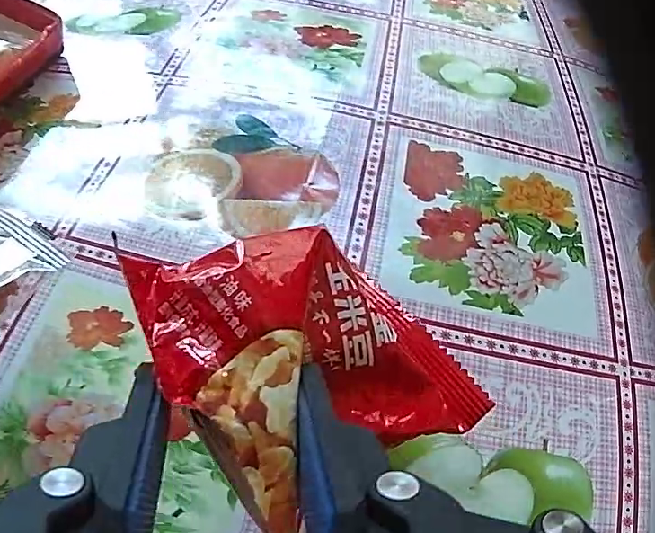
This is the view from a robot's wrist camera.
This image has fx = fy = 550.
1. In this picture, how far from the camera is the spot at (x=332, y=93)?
28.3 cm
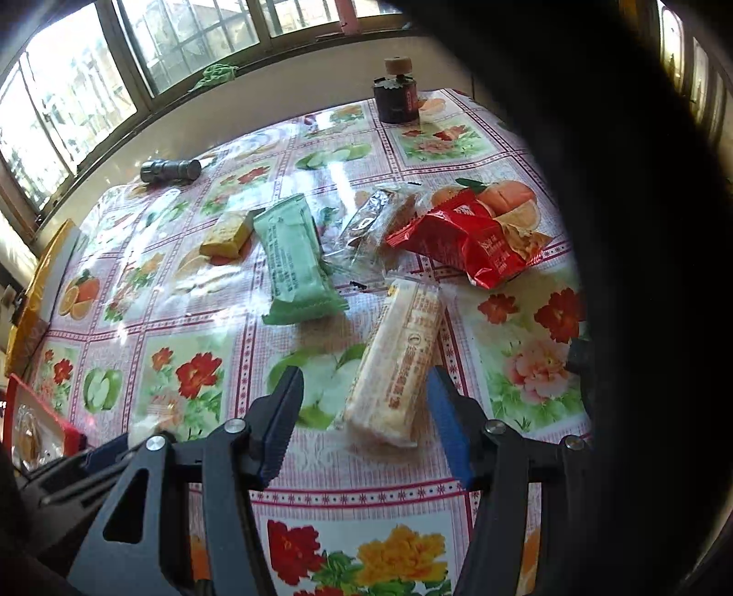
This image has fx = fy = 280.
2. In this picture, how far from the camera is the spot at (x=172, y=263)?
23.2 cm
